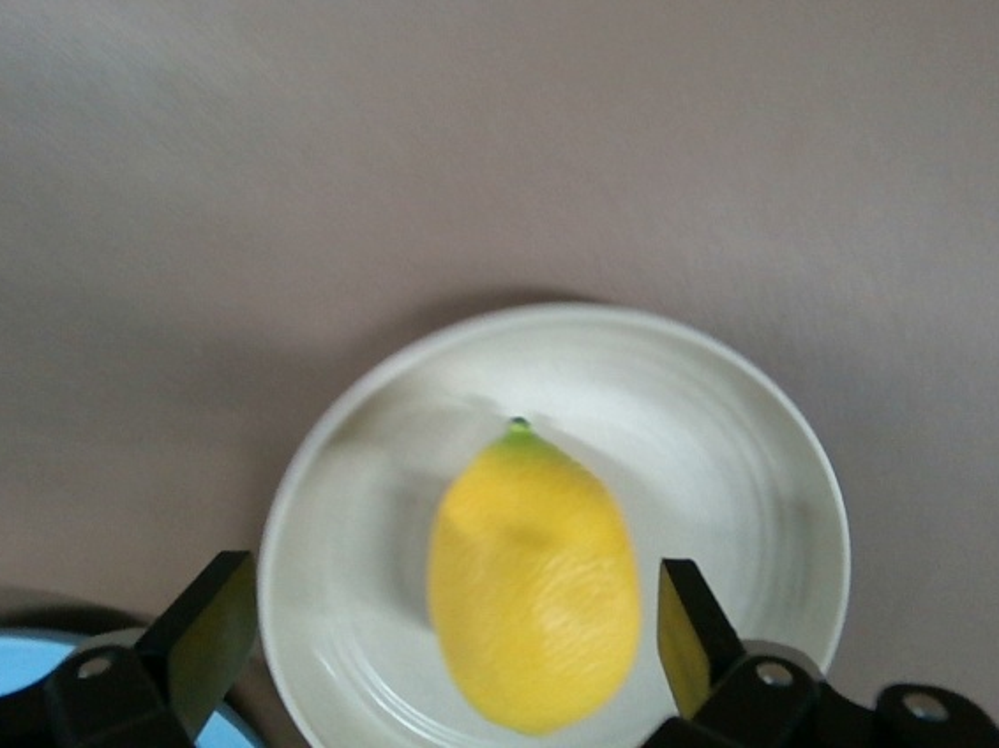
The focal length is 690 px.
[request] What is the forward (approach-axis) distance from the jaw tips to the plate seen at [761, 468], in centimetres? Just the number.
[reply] 7.0
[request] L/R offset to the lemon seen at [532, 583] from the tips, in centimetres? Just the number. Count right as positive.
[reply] 1.9
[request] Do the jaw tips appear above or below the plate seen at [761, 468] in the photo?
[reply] below
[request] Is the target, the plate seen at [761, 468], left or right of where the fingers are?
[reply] right
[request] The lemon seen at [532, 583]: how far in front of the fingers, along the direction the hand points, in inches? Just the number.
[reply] 0.7
